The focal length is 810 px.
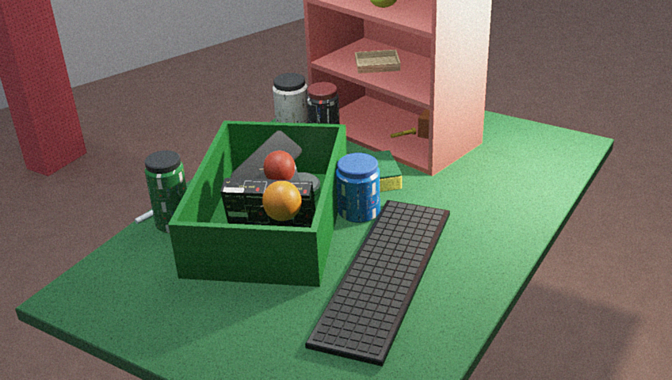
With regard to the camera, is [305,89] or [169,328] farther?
[305,89]

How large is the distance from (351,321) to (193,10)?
3496 millimetres

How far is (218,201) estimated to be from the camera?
1.668 metres

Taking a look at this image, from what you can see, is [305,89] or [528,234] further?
[305,89]

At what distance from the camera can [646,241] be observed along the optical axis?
2.971 metres

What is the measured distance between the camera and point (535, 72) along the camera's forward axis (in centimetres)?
420.3

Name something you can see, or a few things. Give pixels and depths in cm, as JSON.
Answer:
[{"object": "tray", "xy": [377, 61], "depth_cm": 182.8}]

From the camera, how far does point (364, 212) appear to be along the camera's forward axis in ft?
5.175

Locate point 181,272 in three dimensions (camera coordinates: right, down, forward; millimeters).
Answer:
(-277, 149, 1464)

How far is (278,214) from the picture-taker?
145.8 cm

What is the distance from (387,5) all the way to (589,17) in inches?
137.09

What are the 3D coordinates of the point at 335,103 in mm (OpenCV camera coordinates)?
(-1, -188, 1764)

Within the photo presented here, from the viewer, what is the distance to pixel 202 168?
61.50 inches

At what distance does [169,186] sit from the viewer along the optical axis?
1.530m

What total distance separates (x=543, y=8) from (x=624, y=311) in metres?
2.764

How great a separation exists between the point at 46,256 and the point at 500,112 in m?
2.123

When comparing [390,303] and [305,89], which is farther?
[305,89]

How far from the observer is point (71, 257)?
119.17 inches
